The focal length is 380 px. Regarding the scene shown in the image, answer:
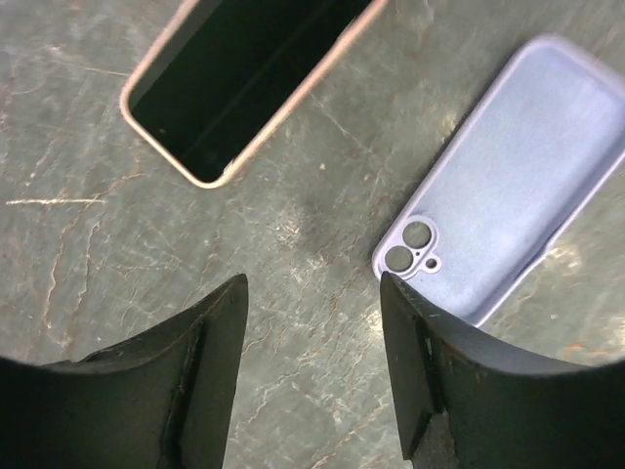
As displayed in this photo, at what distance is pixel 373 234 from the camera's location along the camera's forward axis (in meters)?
0.23

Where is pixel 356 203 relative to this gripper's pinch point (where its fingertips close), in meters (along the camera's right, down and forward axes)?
(0.024, -0.037, 0.074)

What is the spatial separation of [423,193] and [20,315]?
283mm

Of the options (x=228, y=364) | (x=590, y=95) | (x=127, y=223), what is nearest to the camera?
(x=228, y=364)

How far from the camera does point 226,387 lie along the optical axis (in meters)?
0.12

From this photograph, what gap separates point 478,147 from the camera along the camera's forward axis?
209 mm

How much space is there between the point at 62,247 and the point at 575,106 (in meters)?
0.32

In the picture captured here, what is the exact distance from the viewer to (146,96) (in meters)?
0.21

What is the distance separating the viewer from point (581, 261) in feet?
0.71

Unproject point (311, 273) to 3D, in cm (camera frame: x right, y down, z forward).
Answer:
(-0.4, 2.3, 23.5)

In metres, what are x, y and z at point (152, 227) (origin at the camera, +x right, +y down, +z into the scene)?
(-0.104, -0.006, 0.240)

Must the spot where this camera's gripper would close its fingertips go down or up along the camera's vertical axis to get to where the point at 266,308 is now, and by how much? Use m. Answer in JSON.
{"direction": "down", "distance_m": 0.027}

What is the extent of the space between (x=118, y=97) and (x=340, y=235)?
15.5cm

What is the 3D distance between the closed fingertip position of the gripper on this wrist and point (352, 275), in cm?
8.6

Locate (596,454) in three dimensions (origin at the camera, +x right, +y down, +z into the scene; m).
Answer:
(0.029, 0.023, 0.040)

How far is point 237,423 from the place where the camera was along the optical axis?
265 mm

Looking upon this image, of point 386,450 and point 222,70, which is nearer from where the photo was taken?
point 222,70

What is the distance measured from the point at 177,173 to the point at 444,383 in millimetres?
202

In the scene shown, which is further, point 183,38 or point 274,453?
point 274,453

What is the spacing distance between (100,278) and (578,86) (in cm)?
30.5

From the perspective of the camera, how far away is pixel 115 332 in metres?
0.26

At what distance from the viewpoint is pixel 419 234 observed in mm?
223

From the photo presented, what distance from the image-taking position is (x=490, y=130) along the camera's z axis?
0.678 feet

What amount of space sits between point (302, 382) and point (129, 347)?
188mm

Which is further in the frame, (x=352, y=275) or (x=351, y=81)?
(x=352, y=275)

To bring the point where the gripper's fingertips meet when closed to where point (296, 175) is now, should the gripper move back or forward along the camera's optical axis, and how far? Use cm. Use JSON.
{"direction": "forward", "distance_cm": 7.4}

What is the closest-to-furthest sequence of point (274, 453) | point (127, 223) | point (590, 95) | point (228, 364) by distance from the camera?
1. point (228, 364)
2. point (590, 95)
3. point (127, 223)
4. point (274, 453)
